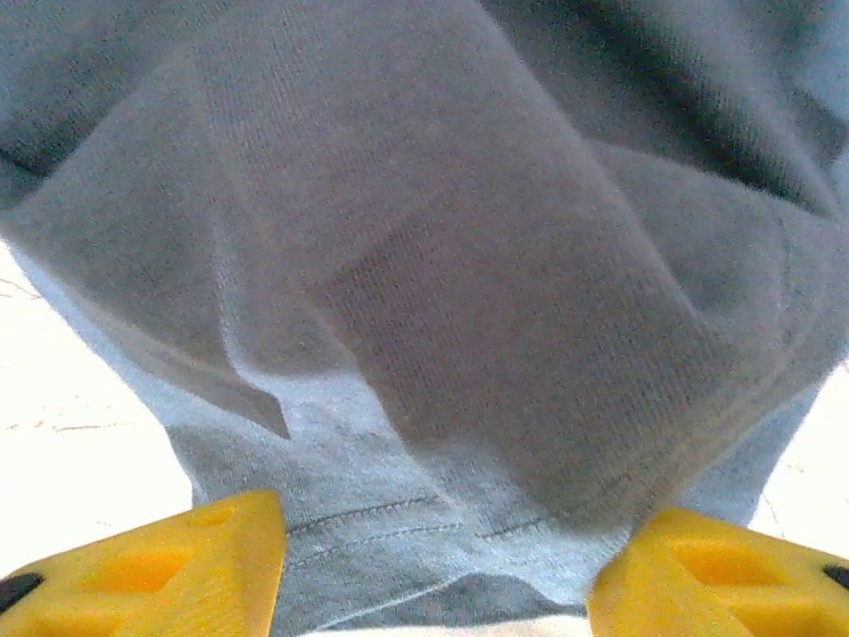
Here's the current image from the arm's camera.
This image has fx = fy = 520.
(1) How close are the fingertips to the cloth @ (487,266), distance-wise, in metres? Digits only.
Solution: 0.047
